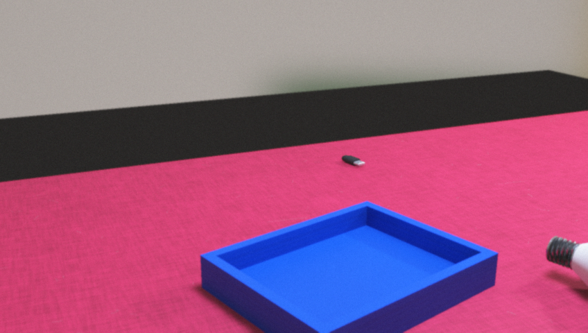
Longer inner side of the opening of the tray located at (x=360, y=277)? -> approx. 12 cm
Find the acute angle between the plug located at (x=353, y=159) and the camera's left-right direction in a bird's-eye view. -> approx. 53 degrees
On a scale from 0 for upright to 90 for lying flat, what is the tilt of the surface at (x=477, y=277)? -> approx. 0 degrees
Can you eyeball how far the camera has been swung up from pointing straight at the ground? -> approx. 72 degrees
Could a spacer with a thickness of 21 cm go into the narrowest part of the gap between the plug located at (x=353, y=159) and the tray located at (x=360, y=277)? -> no
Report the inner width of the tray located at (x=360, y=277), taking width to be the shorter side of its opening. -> approx. 10 cm
